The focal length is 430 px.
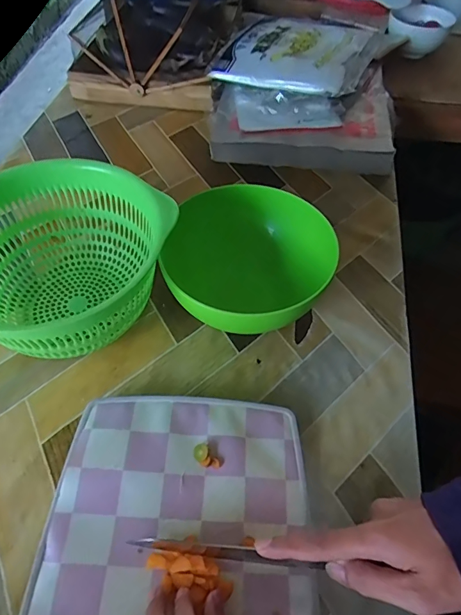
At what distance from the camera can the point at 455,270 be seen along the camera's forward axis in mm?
1452

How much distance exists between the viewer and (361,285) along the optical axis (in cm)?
53.0

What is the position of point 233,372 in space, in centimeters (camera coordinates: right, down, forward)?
(0.3, 6.9, 45.7)

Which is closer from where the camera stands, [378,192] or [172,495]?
[172,495]

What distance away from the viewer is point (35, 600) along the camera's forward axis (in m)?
0.328

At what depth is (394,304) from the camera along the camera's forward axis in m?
0.511

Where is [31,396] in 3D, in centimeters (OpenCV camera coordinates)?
(-20.1, 9.0, 43.6)

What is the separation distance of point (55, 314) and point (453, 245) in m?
1.274

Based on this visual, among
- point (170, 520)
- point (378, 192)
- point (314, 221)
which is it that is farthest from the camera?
point (378, 192)

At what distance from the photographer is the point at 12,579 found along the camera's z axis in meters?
0.343

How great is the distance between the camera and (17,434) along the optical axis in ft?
1.356

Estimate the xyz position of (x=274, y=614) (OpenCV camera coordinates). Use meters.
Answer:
(0.033, 0.232, 0.326)

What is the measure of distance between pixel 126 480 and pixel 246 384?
14.8 centimetres

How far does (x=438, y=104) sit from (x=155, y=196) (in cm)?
67.3

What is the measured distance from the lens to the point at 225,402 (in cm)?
41.9

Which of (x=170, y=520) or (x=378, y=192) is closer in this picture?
(x=170, y=520)

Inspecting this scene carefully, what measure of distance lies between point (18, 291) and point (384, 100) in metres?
0.591

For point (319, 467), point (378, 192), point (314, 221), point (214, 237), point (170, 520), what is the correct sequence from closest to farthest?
point (170, 520) → point (319, 467) → point (314, 221) → point (214, 237) → point (378, 192)

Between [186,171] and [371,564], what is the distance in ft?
1.783

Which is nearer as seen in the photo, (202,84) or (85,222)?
(85,222)

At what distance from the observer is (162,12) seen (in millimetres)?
816

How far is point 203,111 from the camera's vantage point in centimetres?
68.8

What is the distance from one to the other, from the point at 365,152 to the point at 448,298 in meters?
1.100
